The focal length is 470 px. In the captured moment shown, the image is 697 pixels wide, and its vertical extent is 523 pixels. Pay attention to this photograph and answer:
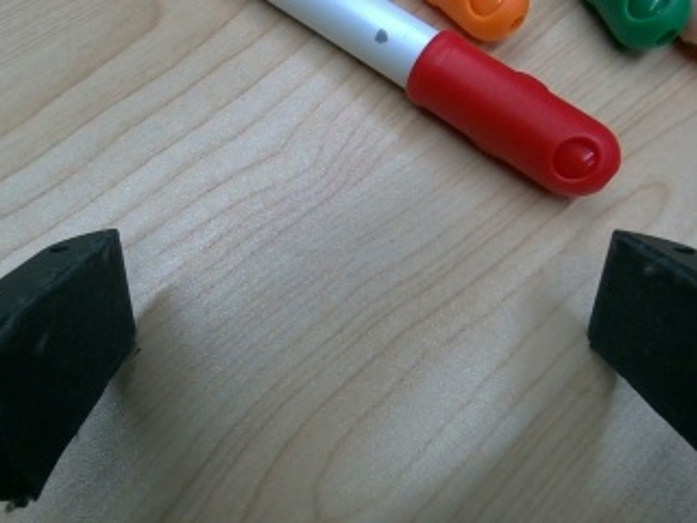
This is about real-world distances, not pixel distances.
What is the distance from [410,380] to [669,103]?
97 mm

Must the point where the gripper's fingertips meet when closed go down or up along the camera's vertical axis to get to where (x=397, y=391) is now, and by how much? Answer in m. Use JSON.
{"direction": "down", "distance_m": 0.023}

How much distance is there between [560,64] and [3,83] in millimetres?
143

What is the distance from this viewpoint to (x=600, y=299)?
0.084 metres

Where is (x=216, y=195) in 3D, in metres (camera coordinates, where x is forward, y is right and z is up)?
(0.106, -0.030, 0.015)

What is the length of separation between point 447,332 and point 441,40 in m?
0.063

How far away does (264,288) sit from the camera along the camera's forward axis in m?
0.098

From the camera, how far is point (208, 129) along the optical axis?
112mm

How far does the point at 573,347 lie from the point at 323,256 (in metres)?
0.054

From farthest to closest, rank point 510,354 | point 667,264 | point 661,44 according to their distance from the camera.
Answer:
1. point 661,44
2. point 510,354
3. point 667,264

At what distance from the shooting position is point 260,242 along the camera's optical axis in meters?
0.102

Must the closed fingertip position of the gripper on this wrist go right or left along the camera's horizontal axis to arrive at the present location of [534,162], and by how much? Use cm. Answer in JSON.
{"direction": "right", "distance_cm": 3.4}

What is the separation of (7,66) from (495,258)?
0.130 meters

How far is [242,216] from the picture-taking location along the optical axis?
0.104 meters

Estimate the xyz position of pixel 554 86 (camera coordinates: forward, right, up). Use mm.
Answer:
(122, 52, 44)

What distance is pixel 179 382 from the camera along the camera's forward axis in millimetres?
90

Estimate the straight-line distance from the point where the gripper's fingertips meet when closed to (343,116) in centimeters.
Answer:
3.8

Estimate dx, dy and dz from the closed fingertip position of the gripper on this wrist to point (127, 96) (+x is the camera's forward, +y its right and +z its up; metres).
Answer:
(0.003, -0.060, 0.043)

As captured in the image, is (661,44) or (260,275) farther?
(661,44)

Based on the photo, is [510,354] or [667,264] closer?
[667,264]

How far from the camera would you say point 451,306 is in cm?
9.8

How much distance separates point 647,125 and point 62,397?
0.136 metres

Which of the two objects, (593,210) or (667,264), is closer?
(667,264)

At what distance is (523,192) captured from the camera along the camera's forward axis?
10.9 cm

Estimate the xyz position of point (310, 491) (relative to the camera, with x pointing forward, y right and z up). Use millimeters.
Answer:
(84, -7, -41)

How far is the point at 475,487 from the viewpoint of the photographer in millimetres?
86

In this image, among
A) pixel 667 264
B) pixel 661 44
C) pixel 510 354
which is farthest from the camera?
pixel 661 44
